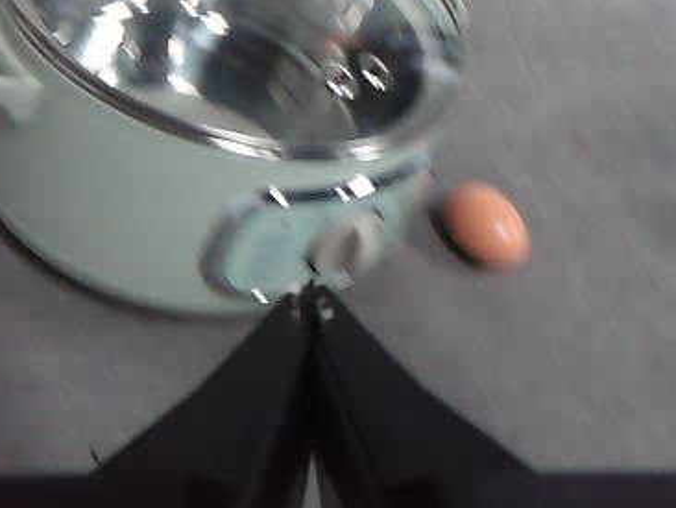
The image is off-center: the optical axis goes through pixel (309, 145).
How is the round knob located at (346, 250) positioned relative to the gripper's fingertips? Answer with x, y, z in cm, where the camera axes are x right, y down, z forward.
Answer: (1.7, 2.1, 24.9)
With axes x right, y down, z forward, give the vector in cm that goes from the camera to the pot side handle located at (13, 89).
Answer: (-12.0, -2.3, 34.1)
In the camera frame (x right, y down, z forward), what are the coordinates of the brown-orange egg if the origin is placed at the point where the gripper's fingertips meet? Use cm.
Answer: (11.0, 2.4, 38.8)
